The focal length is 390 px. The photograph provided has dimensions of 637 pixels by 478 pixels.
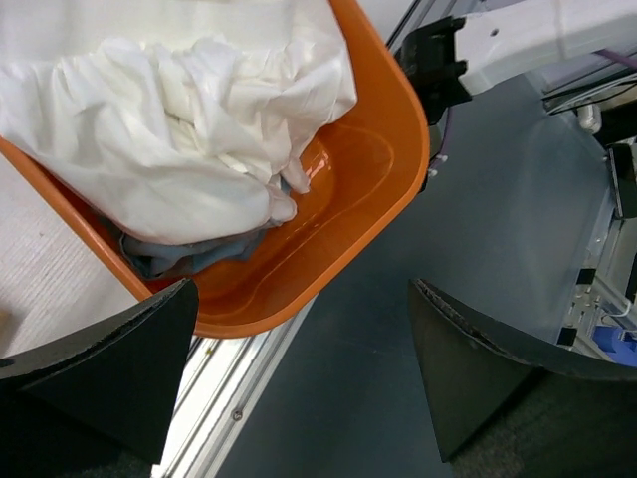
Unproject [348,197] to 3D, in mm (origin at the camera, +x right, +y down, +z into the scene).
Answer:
(35, -50, 427)

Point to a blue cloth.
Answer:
(189, 254)

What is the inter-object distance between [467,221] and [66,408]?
59.0 centimetres

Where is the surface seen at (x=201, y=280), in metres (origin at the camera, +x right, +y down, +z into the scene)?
(-0.115, 0.037, 0.390)

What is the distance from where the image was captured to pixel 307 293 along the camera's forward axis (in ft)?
0.921

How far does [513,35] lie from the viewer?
13.90 inches

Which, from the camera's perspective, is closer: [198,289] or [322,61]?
[322,61]

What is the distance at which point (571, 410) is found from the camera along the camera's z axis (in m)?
0.055

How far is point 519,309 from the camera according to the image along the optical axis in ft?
2.049

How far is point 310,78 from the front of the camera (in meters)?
0.285

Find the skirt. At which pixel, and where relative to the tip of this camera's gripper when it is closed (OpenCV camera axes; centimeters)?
(169,120), offset (-9.0, -9.6, 10.3)

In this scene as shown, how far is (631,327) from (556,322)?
18.6cm

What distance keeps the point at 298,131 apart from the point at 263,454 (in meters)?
0.343

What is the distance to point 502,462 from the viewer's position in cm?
7.8

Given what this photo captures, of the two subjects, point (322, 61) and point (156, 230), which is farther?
point (322, 61)

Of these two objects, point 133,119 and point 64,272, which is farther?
point 64,272

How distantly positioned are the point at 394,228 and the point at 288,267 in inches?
8.51

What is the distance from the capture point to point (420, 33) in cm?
41.9

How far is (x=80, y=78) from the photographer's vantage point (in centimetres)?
22.7
